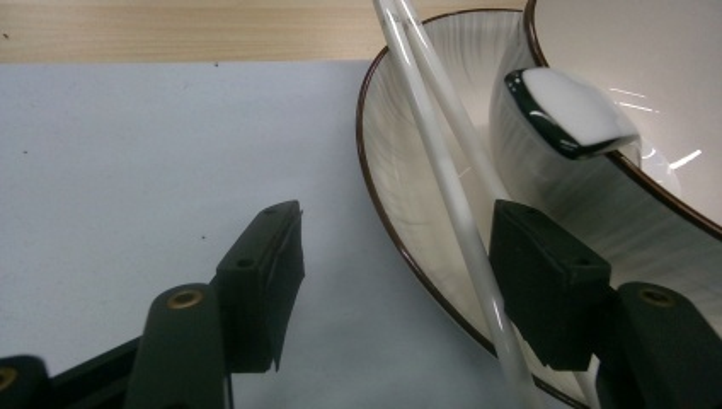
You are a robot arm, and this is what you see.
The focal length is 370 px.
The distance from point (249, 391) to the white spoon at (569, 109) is 10.5 cm.
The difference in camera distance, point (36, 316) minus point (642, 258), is 2.6 cm.
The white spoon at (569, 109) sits 5.5 cm from the camera.
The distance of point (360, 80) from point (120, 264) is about 12.9 cm.
